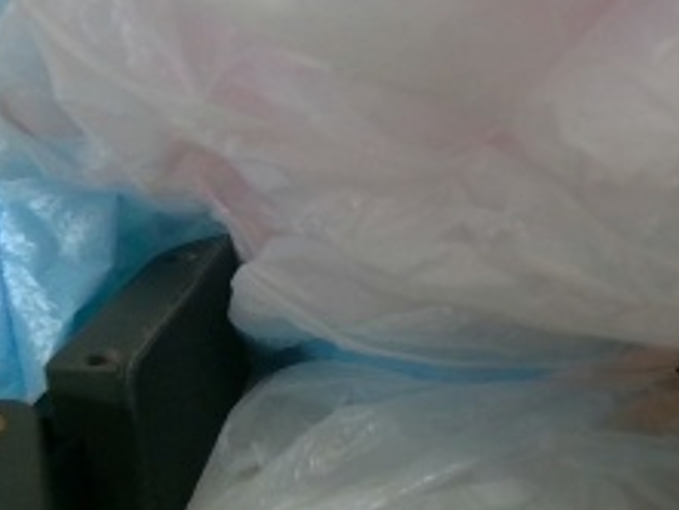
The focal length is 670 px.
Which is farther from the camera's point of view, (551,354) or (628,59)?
(551,354)

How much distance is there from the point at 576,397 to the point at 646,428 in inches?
0.40

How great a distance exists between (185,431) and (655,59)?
0.067 metres

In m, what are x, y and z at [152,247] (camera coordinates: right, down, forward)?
(-0.028, -0.001, 0.105)

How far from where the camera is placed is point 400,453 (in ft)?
0.268

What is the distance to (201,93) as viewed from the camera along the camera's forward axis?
82 millimetres

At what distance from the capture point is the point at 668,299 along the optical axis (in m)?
0.065

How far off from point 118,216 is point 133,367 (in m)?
0.037

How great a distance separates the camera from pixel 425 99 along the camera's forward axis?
70 mm

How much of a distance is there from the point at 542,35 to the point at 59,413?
0.063m

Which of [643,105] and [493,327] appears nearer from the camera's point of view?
[643,105]

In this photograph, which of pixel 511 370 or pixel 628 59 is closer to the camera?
pixel 628 59

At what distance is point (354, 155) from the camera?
76mm

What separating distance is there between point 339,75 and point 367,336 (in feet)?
0.107

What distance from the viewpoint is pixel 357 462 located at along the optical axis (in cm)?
8.2

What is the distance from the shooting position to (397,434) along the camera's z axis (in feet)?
0.273

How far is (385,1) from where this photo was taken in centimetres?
6.5

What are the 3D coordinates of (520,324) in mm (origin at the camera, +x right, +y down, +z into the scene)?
(21, 8, 77)

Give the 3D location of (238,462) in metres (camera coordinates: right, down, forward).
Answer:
(-0.013, 0.027, 0.089)

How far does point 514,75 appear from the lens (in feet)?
0.215
